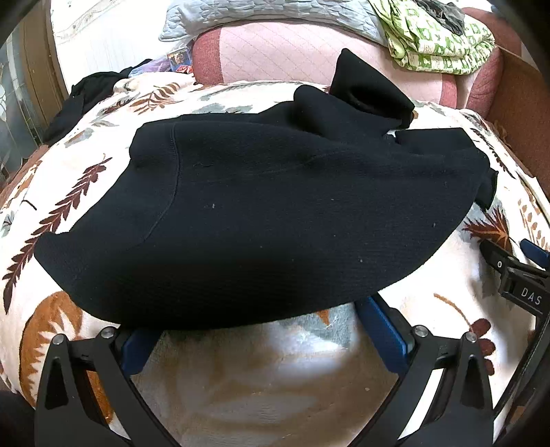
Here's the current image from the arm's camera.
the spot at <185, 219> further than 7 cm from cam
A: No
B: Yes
B
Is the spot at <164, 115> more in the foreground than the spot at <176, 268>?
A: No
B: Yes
A
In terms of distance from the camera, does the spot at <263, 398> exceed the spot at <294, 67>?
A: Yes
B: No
B
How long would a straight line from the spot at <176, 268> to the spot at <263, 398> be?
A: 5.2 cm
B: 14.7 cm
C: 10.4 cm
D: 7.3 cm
D
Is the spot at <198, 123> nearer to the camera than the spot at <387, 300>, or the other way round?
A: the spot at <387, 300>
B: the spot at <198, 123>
A
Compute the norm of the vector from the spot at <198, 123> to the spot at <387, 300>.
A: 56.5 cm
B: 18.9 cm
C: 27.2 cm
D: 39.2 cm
B
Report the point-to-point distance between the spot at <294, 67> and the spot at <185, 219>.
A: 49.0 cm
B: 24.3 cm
A
